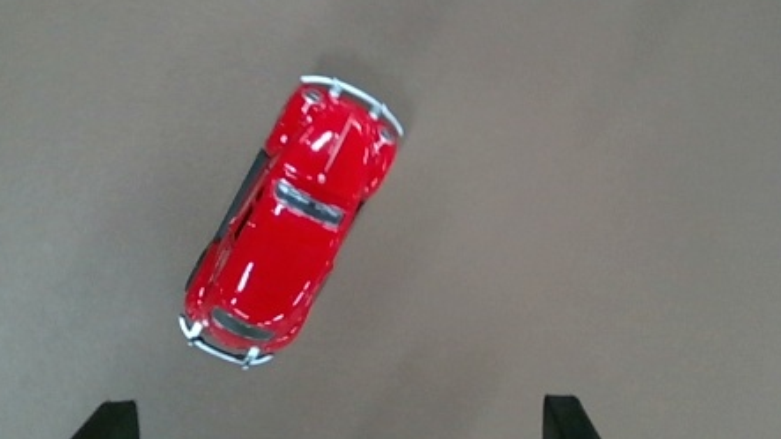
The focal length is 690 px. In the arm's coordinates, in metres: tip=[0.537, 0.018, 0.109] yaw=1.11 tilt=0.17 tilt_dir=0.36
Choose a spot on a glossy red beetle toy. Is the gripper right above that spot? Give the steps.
Glossy red beetle toy: pixel (254, 282)
Where the gripper would land: (329, 278)
Gap right in the picture ≈ -0.026 m
Gap up in the picture ≈ 0.001 m
Picture right, in the arm's axes = (cos(yaw), sin(yaw)) = (cos(1.11), sin(1.11)) = (0.445, 0.896)
Picture up, in the arm's axes = (-sin(yaw), cos(yaw)) = (-0.896, 0.445)
Move = gap right × picture right + gap up × picture up = -0.026 × (0.445, 0.896) + 0.001 × (-0.896, 0.445) = (-0.012, -0.023) m
Goal = tip + move = (0.537, 0.018) + (-0.012, -0.023) = (0.525, -0.005) m
Distance to move = √((-0.012)² + (-0.023)²) = 0.026 m
Lined up (within 0.02 m)? 0.026 ≥ 0.02, so no
